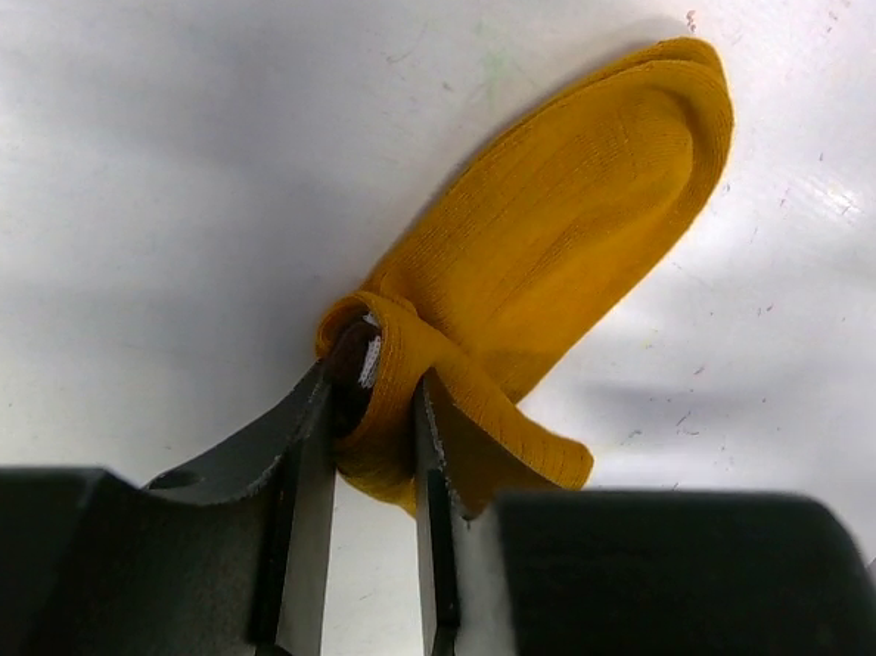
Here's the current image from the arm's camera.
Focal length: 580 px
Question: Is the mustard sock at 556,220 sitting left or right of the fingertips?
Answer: right

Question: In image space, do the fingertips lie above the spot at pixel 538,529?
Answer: yes

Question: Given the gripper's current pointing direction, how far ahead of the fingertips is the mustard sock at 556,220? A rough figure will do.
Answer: roughly 4 centimetres

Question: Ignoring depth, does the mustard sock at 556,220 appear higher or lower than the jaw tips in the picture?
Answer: higher

